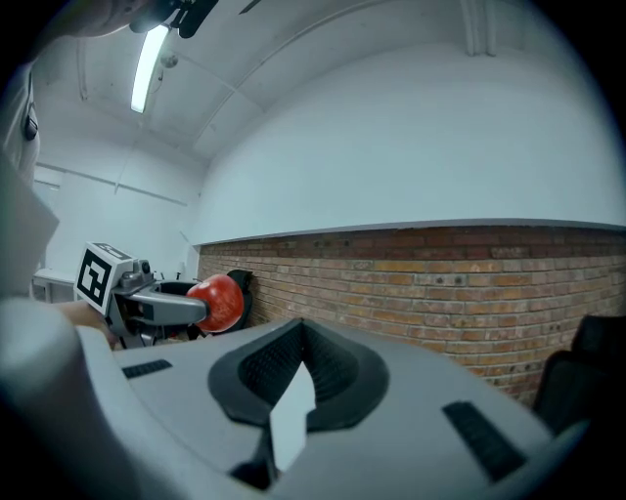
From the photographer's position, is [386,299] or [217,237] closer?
[386,299]

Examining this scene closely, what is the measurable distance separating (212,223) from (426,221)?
187.5 centimetres

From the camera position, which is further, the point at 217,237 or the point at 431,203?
the point at 217,237

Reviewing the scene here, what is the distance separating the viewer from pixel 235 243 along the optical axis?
140.0 cm

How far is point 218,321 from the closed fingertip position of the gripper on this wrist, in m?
0.12

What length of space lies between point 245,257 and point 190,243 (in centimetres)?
149.2

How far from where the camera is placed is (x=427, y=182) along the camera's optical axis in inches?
18.47

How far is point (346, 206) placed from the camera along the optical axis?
650 mm

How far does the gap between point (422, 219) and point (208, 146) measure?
9.939 ft

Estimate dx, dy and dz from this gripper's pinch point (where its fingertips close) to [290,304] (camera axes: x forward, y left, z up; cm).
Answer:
(81.0, 12.3, -30.1)

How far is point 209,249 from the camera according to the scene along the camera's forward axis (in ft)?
5.87

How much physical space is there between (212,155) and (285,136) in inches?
81.61

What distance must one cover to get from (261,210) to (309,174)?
0.42m

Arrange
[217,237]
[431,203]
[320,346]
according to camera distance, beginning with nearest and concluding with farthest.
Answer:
[320,346] < [431,203] < [217,237]

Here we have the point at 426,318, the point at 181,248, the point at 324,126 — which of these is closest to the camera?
the point at 426,318

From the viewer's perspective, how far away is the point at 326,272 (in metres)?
0.82

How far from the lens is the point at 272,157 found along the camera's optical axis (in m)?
1.03

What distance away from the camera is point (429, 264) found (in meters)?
0.54

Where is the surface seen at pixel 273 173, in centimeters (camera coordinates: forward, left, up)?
(98.2, 27.2, 54.9)

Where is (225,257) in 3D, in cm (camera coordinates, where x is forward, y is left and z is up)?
(148.1, 93.3, -8.7)

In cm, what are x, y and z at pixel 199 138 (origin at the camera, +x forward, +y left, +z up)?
(168.7, 178.9, 178.0)

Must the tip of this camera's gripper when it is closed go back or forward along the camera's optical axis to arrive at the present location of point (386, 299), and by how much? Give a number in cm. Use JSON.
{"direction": "forward", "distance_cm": 51.8}

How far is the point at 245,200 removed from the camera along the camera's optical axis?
1.14 meters

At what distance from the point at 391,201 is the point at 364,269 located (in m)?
0.34

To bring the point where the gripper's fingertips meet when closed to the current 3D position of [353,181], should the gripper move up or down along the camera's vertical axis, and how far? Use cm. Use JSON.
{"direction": "up", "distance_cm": 37.5}

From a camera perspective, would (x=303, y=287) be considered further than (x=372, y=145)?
Yes

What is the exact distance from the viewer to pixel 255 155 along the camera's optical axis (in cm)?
118.8
